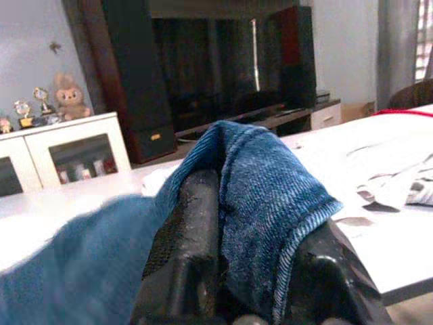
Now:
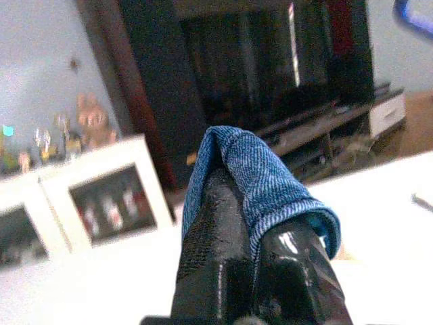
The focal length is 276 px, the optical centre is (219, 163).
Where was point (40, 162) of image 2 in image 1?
[19, 127]
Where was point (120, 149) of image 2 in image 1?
[94, 122]
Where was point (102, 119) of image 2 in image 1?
[78, 96]
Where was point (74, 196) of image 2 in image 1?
[52, 155]
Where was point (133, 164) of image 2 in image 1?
[105, 136]
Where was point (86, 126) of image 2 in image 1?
[63, 101]
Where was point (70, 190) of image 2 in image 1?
[50, 150]
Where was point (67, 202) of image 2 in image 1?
[47, 160]
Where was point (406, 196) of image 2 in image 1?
[296, 148]
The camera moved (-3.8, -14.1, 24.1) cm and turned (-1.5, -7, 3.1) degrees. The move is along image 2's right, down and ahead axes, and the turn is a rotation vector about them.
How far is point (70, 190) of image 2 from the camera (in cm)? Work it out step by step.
Match in image 1: (50, 150)
Lens distortion: small
Corrected for the turn = (50, 150) rotated by (1.5, 7, -3.1) degrees = (93, 152)
Parallax in y = 152 − 190 = -38 px
Pixels from centre = 152 − 163 = -11 px
Depth = (focal length × move down − pixels from centre × move ahead) / parallax = (276 × (-14.1) − (-11) × 24.1) / (-38) = (-3891.6 − (-265.1)) / (-38) = -3626.5 / (-38) = 95.4 cm
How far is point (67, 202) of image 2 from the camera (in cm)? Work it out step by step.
Match in image 1: (47, 160)
Lens distortion: small
Corrected for the turn = (47, 160) rotated by (1.5, 7, -3.1) degrees = (91, 161)
Parallax in y = 161 − 202 = -41 px
Pixels from centre = 161 − 163 = -2 px
Depth = (focal length × move down − pixels from centre × move ahead) / parallax = (276 × (-14.1) − (-2) × 24.1) / (-41) = (-3891.6 − (-48.2)) / (-41) = -3843.4 / (-41) = 93.7 cm
